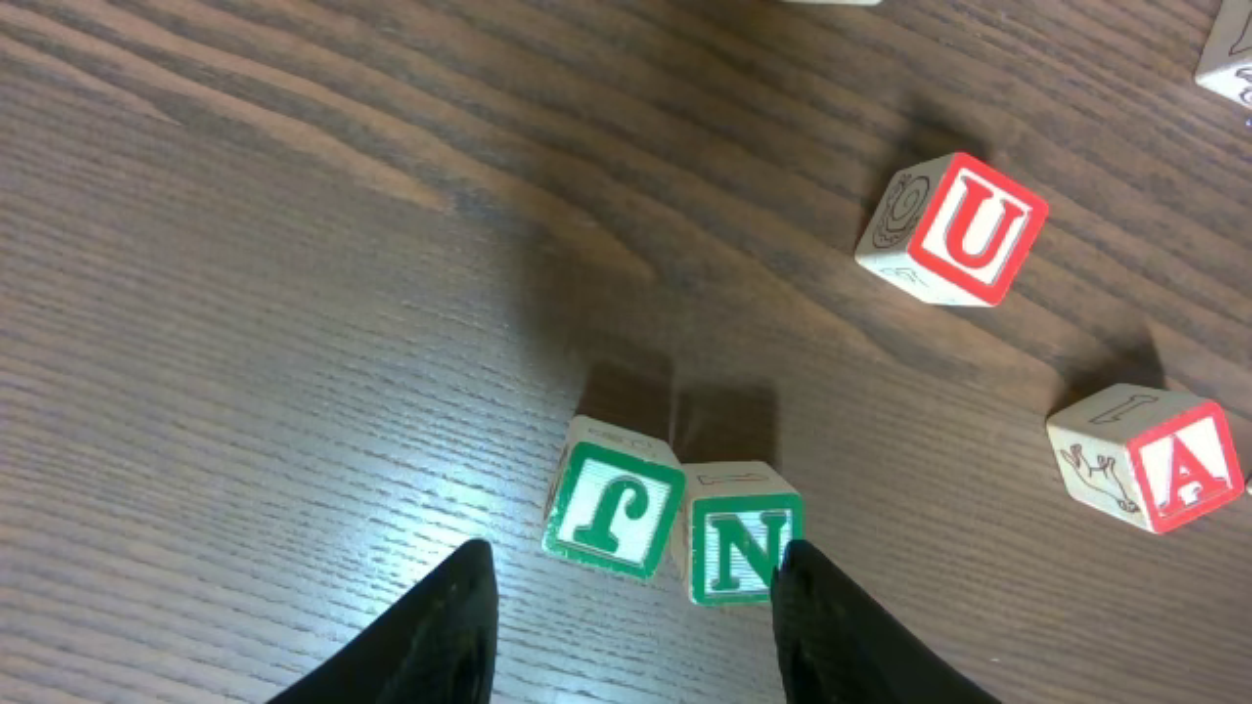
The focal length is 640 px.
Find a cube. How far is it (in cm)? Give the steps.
Pixel: (615, 497)
Endpoints: (593, 565), (635, 432)
Span in the image = √((635 − 593)² + (565 − 432)²) = 139 px
True span ≈ 3.5 cm
Depth = focal length × true span / span in the image = 640 × 3.5 / 139 = 16.1 cm
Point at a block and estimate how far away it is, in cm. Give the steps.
Pixel: (959, 221)
Endpoints: (884, 194), (1020, 268)
Span in the image = √((1020 − 884)² + (268 − 194)²) = 155 px
True span ≈ 4.0 cm
Depth = focal length × true span / span in the image = 640 × 4.0 / 155 = 16.5 cm
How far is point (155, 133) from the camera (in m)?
0.166
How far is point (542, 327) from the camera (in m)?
0.181
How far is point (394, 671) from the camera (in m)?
0.060
